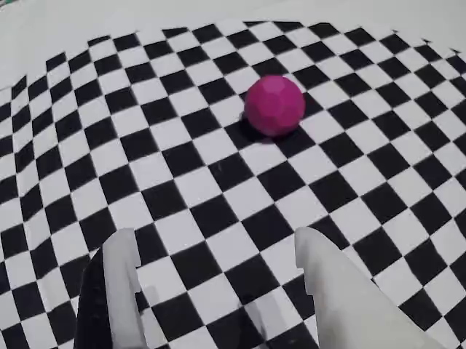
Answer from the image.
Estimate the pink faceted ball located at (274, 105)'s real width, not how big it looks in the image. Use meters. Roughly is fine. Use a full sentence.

Side to side, the width of the pink faceted ball located at (274, 105) is about 0.03 meters.

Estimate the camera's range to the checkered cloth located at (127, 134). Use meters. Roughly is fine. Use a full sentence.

Measured from the camera, the checkered cloth located at (127, 134) is 0.23 meters away.

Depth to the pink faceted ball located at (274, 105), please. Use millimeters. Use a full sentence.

Measured from the camera, the pink faceted ball located at (274, 105) is 208 millimeters away.

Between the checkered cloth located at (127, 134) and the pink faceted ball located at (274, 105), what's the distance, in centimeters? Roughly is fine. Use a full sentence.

The 3D distance between the checkered cloth located at (127, 134) and the pink faceted ball located at (274, 105) comes to 9 centimeters.

